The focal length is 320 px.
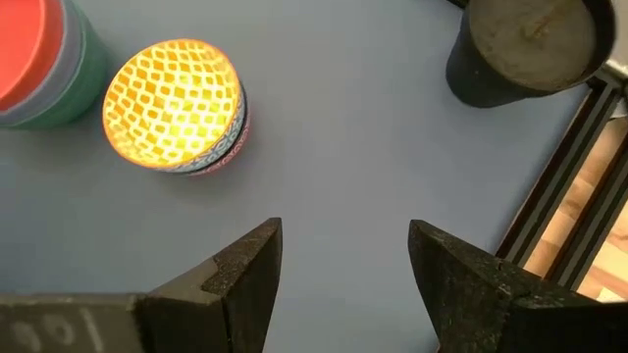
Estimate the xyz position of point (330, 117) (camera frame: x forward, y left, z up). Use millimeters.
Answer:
(343, -13, 66)

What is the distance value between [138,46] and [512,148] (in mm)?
424

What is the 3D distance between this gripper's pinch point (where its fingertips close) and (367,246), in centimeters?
22.6

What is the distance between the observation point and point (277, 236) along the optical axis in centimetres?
9.6

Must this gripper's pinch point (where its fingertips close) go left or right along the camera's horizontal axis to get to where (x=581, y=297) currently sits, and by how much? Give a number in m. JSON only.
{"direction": "right", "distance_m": 0.040}

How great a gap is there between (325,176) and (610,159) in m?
0.313

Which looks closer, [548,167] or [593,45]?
[593,45]

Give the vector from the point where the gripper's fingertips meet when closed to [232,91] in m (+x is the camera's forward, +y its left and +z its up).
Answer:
(0.157, 0.082, 0.091)

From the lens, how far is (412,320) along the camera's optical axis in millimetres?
316

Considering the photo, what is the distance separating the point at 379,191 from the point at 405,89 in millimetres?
116

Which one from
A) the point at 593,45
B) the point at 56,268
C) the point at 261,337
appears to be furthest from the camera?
the point at 56,268

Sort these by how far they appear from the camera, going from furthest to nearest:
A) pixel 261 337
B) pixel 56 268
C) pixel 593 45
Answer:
pixel 56 268 > pixel 593 45 > pixel 261 337

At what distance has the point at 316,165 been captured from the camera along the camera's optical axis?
0.336 m

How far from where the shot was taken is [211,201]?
0.330 metres

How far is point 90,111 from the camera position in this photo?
0.340m

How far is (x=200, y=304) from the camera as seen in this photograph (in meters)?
0.050

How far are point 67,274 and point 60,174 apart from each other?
4.08 inches

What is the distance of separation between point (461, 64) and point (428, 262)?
26.7 cm

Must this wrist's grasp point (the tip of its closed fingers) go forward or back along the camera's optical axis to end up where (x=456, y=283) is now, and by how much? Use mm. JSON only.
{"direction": "back", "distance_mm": 33}

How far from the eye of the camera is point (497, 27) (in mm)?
271

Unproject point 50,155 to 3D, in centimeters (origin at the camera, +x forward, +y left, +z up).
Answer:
(33.4, 28.3, 2.4)

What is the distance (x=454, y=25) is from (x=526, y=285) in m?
0.373

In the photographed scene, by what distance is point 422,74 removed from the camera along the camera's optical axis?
351 mm

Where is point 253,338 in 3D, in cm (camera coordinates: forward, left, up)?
(7.6, 1.5, -3.8)

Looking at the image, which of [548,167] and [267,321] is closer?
[267,321]

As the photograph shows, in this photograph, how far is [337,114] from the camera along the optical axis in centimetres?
34.4
